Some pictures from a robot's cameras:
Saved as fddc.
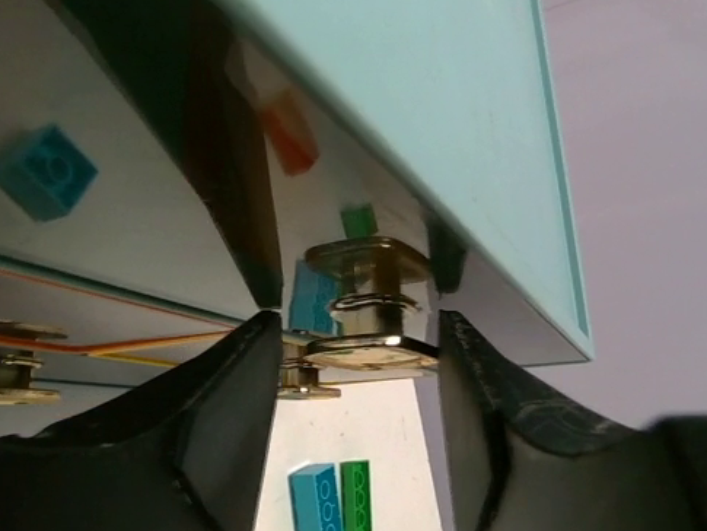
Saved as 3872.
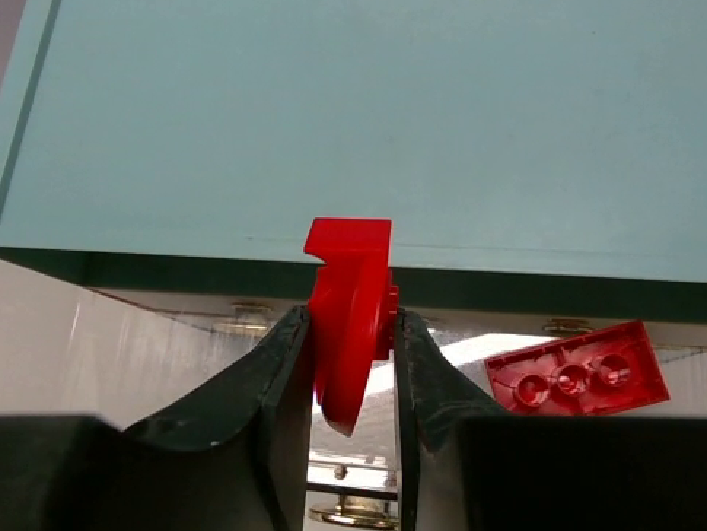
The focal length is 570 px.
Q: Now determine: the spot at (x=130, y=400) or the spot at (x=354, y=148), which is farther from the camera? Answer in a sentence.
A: Of the two, the spot at (x=130, y=400) and the spot at (x=354, y=148), the farther is the spot at (x=130, y=400).
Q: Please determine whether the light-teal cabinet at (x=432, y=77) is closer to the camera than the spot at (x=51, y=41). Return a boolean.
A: True
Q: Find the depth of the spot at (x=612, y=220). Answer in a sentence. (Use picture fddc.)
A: Judging by eye, the spot at (x=612, y=220) is 25.0 inches from the camera.
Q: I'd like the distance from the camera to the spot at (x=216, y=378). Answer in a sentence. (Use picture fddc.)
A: The z-distance from the camera to the spot at (x=216, y=378) is 3.8 inches.
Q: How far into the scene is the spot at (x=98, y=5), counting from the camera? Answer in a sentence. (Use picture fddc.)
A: The spot at (x=98, y=5) has a depth from the camera of 2.1 inches.
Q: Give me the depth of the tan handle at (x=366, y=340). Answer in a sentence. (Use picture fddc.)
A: The depth at the tan handle at (x=366, y=340) is 5.2 inches.
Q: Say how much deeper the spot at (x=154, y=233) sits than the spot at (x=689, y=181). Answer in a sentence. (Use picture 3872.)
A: Taking the spot at (x=689, y=181) as the reference, the spot at (x=154, y=233) is farther away by 1.2 inches.
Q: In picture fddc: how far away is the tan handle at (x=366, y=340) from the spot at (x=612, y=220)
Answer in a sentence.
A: A string stretched from the spot at (x=612, y=220) to the tan handle at (x=366, y=340) would measure 23.0 inches.
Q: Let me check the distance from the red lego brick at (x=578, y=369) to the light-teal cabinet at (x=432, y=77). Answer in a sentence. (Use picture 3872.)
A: The red lego brick at (x=578, y=369) and the light-teal cabinet at (x=432, y=77) are 4.9 inches apart.
